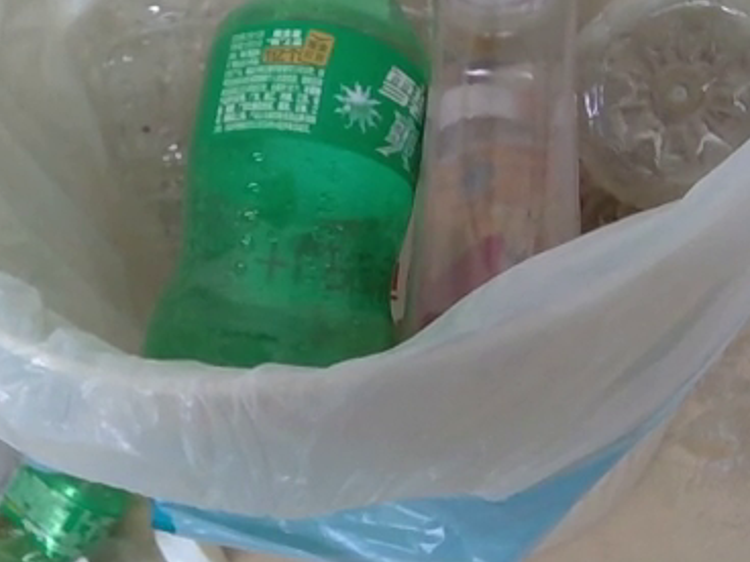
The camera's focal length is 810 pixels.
The green bottle lies to the gripper's left.
The straight-line distance between the gripper tips and the thin translucent plastic bag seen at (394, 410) is 4.8 cm.
Looking down the gripper's axis, the fingertips are behind the green bottle by 10.8 cm.
The gripper-frame vertical offset from the gripper line to the green bottle comes out to 0.4 cm up.
